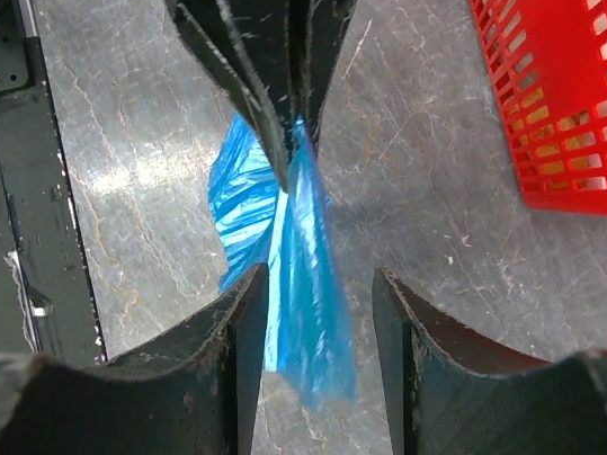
Operator: Figure out the distance from the fingertips to the blue trash bag at <317, 328>. Measure in centimeters.
Robot: About 2.2 cm straight-line.
Operator: If you want to line up with the red shopping basket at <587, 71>, is it a left or a right move?
Robot: I'd say right.
Operator: How far forward is the red shopping basket, measured from the fingertips along where the gripper points, in centimeters?
Robot: 16.2 cm from the fingertips.
